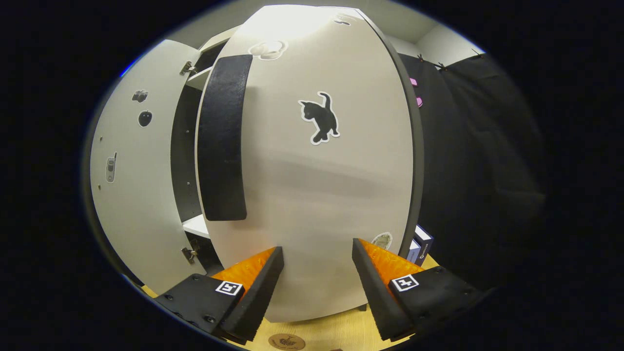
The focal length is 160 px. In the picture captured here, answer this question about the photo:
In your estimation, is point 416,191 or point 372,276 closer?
point 372,276

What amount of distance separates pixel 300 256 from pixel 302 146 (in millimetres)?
137

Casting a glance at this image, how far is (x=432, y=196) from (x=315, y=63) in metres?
0.752

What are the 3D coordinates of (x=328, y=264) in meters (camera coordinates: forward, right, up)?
(0.165, 0.019, -0.120)

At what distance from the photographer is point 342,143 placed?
14.6 cm

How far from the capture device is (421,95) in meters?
0.515

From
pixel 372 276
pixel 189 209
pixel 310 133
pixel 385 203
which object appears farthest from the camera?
pixel 189 209

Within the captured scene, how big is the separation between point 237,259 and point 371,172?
0.633 ft

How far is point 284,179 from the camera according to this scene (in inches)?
5.64

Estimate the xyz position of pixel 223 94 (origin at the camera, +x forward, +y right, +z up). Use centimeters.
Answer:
(9.5, -7.6, 8.1)

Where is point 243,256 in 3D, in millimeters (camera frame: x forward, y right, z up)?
(148, -81, -103)

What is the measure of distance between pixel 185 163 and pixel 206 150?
31.3 centimetres

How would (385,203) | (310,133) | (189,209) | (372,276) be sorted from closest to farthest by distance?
(372,276) < (310,133) < (385,203) < (189,209)

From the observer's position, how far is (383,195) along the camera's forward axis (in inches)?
6.35

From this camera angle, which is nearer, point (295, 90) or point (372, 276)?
point (372, 276)

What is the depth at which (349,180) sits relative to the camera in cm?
15.3

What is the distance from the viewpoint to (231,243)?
0.472ft

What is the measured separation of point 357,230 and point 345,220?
0.023 m

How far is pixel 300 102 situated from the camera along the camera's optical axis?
0.440 ft

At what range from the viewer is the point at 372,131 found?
0.149m

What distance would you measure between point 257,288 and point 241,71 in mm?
190

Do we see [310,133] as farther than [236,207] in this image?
Yes

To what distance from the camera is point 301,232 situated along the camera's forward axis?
0.153 metres
